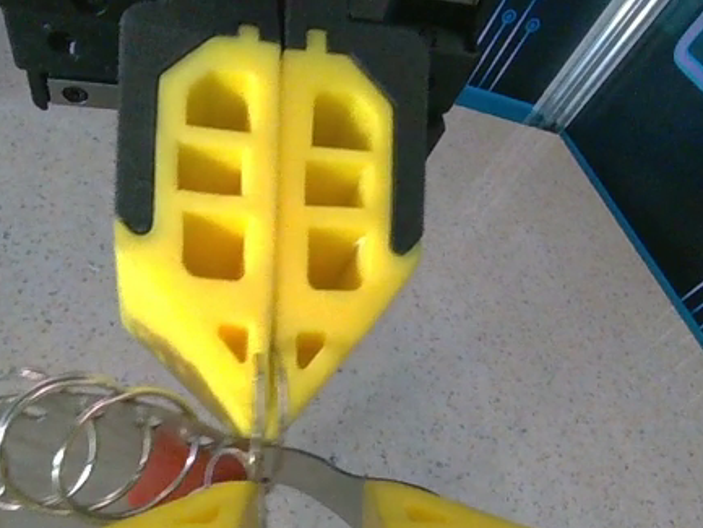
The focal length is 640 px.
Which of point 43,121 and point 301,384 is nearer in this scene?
point 301,384

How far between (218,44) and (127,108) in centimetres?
1.8

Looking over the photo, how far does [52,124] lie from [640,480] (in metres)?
0.50

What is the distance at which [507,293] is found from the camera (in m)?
0.56

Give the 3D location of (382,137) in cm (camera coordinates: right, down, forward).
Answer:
(0.5, -2.1, 10.9)

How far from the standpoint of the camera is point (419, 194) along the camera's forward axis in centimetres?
10.9

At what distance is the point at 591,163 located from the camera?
0.85 m

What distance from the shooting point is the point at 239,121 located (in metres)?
0.11

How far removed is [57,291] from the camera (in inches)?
14.14

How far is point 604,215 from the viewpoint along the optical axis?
2.443 ft

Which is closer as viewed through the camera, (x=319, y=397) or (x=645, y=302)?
(x=319, y=397)

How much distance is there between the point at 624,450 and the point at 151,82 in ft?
1.57

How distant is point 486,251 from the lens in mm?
588

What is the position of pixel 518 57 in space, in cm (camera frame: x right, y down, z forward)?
(21.5, -26.6, 84.4)

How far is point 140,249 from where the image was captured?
9.5cm

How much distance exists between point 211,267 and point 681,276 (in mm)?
719

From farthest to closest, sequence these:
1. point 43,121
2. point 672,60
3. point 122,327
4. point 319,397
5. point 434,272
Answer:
point 672,60 > point 434,272 > point 43,121 > point 319,397 > point 122,327
